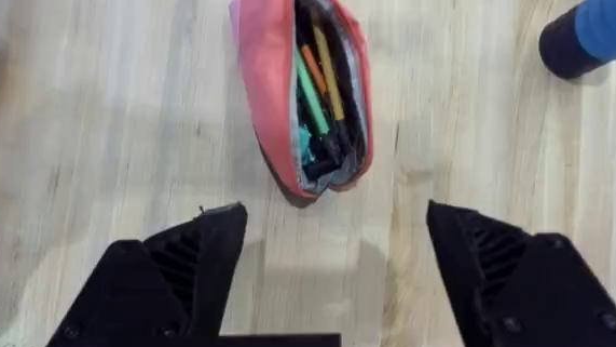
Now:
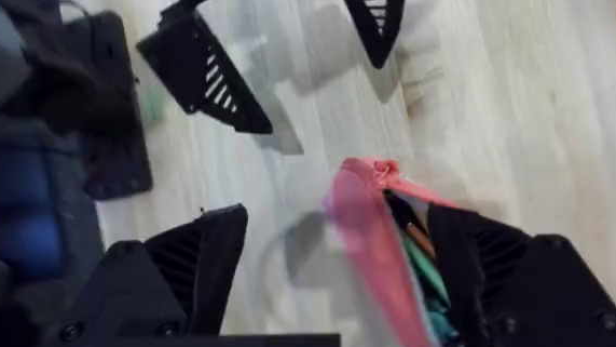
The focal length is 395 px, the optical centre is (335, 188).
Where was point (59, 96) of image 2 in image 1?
out of view
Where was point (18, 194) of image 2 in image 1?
out of view
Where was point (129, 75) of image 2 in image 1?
out of view
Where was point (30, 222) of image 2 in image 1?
out of view
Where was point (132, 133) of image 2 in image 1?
out of view
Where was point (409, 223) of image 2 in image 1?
[305, 42]
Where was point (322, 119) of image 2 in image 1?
out of view
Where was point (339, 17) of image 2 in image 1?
out of view
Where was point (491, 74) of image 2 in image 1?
out of view
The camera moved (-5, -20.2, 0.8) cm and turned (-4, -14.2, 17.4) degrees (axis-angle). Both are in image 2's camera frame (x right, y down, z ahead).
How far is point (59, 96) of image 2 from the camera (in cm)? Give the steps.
In image 1: out of view, so can't triangulate
Estimated depth ≈ 32.6 cm
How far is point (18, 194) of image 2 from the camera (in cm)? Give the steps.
In image 1: out of view, so can't triangulate
Estimated depth ≈ 141.8 cm
